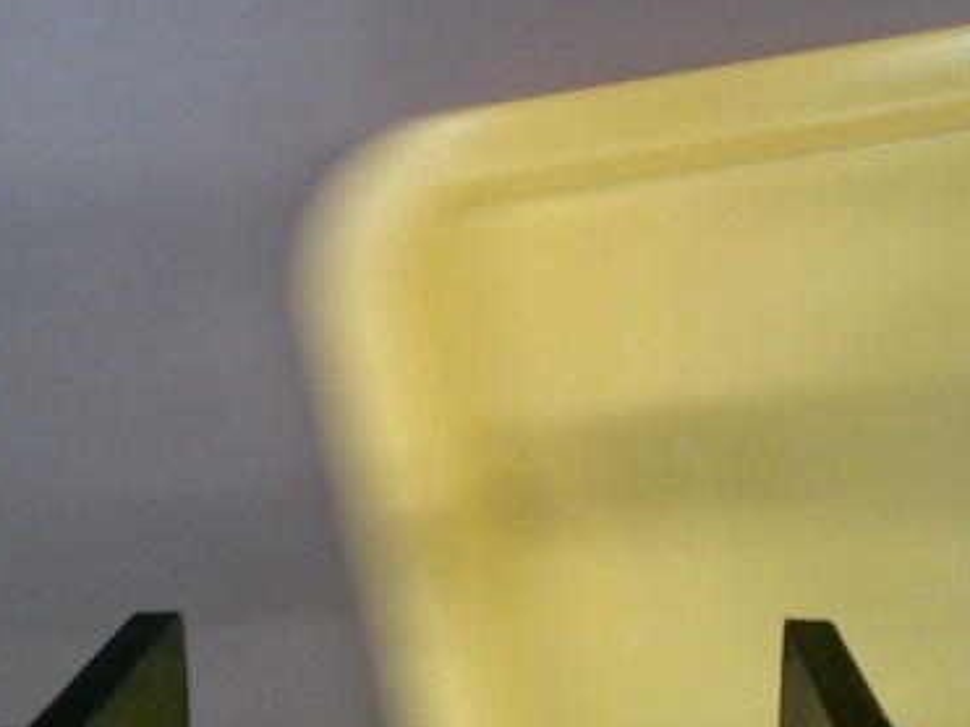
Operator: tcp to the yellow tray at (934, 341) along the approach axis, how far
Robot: I'd say 8.1 centimetres.
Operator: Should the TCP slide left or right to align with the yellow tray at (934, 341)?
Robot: Pretty sure it's right.
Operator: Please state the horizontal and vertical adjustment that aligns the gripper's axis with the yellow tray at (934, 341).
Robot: Shift 10.1 centimetres right and 3.4 centimetres up.
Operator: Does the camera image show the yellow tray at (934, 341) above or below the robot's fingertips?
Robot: In the camera image, the yellow tray at (934, 341) is above the robot's fingertips.
